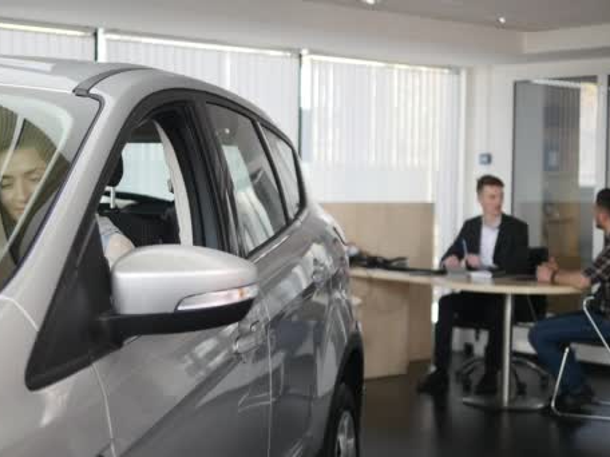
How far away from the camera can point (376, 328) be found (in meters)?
8.29

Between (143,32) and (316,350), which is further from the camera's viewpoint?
(143,32)

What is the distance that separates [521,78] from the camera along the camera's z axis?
10.5 metres

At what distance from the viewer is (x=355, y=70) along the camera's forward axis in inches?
405

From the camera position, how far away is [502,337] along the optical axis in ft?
25.4

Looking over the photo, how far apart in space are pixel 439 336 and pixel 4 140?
650 cm

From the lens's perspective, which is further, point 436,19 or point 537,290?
point 436,19

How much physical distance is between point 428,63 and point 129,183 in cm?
618

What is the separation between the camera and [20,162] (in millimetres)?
1734

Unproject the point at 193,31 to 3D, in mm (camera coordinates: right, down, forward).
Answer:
(-856, -1512, 8452)

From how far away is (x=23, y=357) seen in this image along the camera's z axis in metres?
1.43

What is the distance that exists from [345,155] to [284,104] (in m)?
0.86

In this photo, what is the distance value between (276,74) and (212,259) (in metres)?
8.15

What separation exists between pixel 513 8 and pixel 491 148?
2564 mm

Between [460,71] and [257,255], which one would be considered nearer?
[257,255]

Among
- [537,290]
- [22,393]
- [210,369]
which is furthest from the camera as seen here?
[537,290]

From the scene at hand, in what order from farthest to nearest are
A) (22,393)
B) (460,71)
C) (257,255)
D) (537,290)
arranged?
(460,71), (537,290), (257,255), (22,393)

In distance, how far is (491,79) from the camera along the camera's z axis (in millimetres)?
10823

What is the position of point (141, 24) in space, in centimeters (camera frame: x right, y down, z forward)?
(-120, -150, 808)

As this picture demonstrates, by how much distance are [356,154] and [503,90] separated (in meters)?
1.63

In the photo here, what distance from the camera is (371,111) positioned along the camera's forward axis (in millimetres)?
10414

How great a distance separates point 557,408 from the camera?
7370mm

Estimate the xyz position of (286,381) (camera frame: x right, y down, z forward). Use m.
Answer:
(-0.04, 0.36, 2.57)
